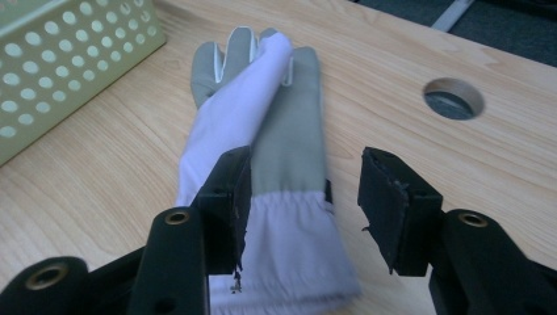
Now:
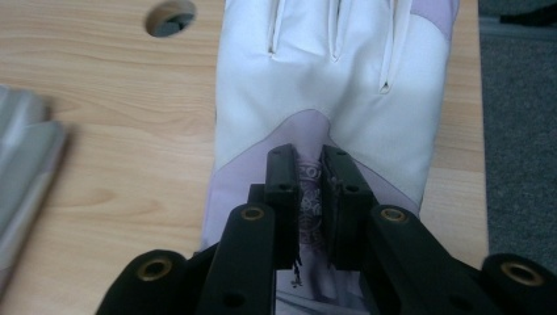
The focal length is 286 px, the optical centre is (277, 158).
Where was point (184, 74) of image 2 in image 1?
[479, 171]
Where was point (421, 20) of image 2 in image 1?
out of view
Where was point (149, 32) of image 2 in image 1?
[428, 104]
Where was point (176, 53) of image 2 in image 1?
[466, 142]
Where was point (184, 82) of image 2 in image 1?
[480, 181]
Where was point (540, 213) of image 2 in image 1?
out of view
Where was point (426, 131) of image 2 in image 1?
out of view
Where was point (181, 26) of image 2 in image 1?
[466, 113]
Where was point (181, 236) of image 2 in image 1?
out of view
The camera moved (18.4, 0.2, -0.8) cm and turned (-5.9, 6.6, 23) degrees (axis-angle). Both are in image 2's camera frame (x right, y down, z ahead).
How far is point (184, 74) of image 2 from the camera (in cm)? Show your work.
Same point in image 1: (479, 171)
Lens distortion: small
Corrected for the turn = (479, 171) rotated by (5.9, -6.6, -23) degrees = (421, 73)
Shift in x = 421 - 184 = 237 px
Pixels from centre = 421 - 277 = 144 px
Depth = (focal length × move right - pixels from centre × move ahead) / shift = (286 × 18.4 - 144 × (-0.8)) / 237 = (5262.4 - (-115.2)) / 237 = 5377.6 / 237 = 22.7 cm
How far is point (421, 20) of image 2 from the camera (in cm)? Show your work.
Same point in image 1: out of view, so can't triangulate
Depth ≈ 13.6 cm
